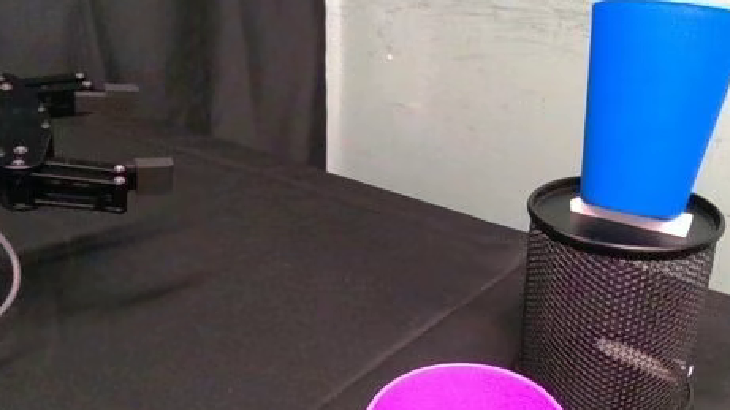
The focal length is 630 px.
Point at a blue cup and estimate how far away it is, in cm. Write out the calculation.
Position in the image: (665, 57)
Opposite edges: (647, 215), (674, 1)
Span in pixels = √((674 − 647)² + (215 − 1)²) = 216 px
Physical span ≈ 8.2 cm
Depth = focal length × physical span ÷ span in pixels = 630 × 8.2 ÷ 216 = 23.9 cm
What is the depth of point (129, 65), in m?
0.783
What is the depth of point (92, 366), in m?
0.319
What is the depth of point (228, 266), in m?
0.432
